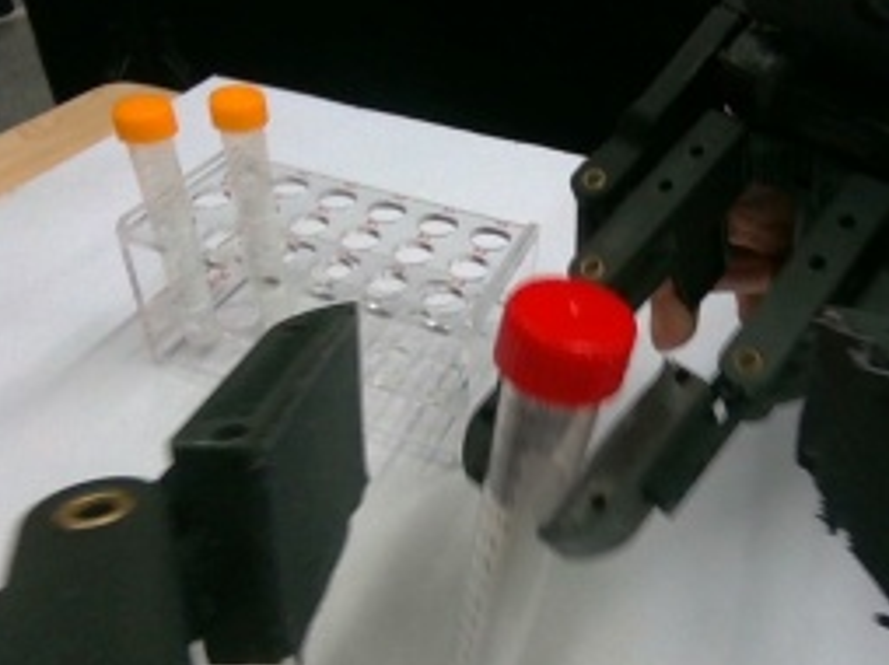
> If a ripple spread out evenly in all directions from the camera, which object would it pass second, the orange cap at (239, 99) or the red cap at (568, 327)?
The orange cap
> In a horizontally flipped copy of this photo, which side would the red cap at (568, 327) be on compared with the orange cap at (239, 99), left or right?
Left
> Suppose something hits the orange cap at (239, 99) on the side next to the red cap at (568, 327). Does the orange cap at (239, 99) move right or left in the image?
Left
